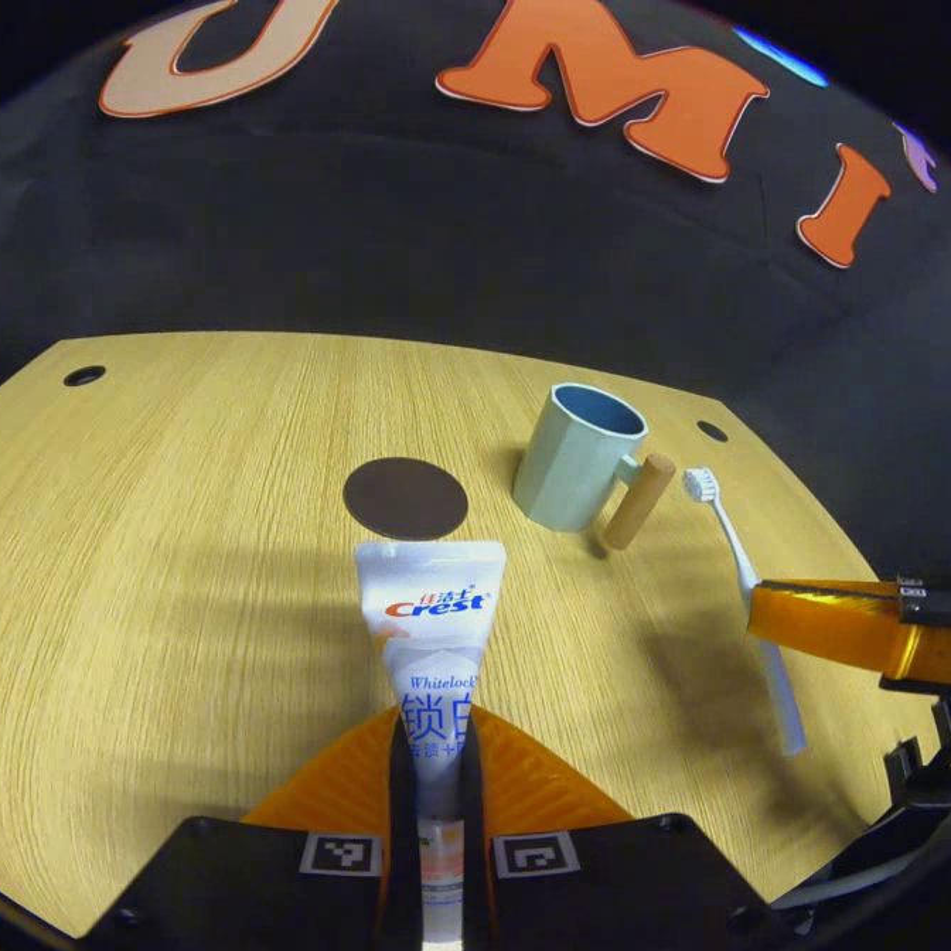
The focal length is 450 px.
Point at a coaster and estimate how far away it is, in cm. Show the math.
Location: (405, 498)
Edge pixels: (343, 498), (467, 498)
Apparent size = 467 - 343 = 124 px
Real size ~ 9.5 cm
Depth = focal length * real size / apparent size = 450 * 9.5 / 124 = 34.5 cm
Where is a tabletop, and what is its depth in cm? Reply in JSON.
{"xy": [120, 566], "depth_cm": 24.0}
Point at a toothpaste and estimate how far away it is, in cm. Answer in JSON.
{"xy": [432, 636], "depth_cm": 12.7}
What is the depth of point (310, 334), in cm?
51.7
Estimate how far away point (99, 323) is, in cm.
41.2
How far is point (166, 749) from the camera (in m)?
0.172
